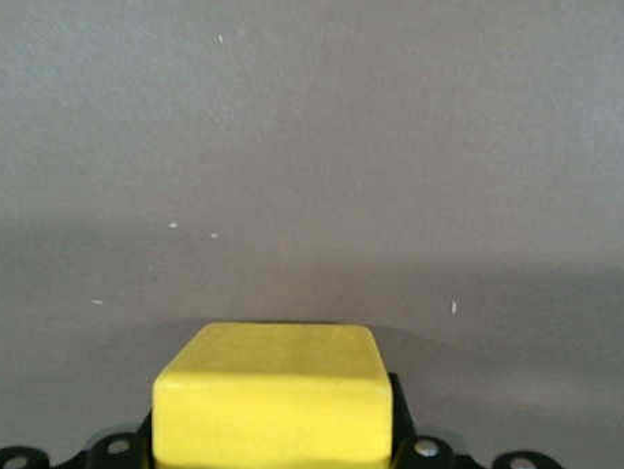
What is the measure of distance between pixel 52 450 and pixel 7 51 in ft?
0.422

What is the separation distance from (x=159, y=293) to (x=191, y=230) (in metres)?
0.023

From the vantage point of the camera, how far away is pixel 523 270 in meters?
0.161

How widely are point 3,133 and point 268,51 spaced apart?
3.43 inches

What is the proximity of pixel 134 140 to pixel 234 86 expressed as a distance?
0.035m

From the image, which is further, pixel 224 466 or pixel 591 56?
pixel 591 56

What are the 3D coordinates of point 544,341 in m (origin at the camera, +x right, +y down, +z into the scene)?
(0.072, 0.033, 0.163)

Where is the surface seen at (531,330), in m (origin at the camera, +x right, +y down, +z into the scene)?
(0.068, 0.029, 0.163)

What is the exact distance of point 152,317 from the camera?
0.170 m

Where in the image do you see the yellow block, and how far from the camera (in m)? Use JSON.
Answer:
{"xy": [272, 406], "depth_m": 0.108}

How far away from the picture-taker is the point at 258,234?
0.539 feet

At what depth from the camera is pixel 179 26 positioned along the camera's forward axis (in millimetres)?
158

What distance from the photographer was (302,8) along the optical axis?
0.155m

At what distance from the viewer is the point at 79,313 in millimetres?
171

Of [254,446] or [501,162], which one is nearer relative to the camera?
[254,446]

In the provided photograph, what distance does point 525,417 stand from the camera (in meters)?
0.167

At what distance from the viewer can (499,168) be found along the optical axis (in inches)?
6.20

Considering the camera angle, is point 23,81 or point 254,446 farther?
point 23,81
